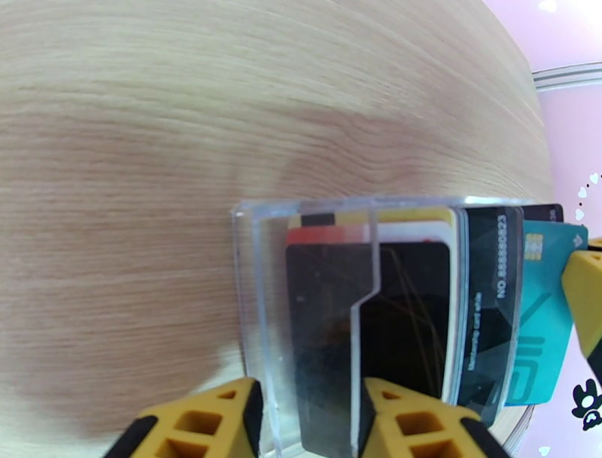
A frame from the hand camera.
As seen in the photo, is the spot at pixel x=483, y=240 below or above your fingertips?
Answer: above
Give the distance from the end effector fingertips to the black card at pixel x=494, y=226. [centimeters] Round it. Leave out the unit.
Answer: 8
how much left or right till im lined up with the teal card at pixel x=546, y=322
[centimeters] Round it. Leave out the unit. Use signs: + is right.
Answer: 10
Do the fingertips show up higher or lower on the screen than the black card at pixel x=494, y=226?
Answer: lower
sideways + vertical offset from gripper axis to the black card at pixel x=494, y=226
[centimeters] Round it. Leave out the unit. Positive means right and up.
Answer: [6, 5]
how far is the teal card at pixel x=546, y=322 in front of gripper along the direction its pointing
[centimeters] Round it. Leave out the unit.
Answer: 1
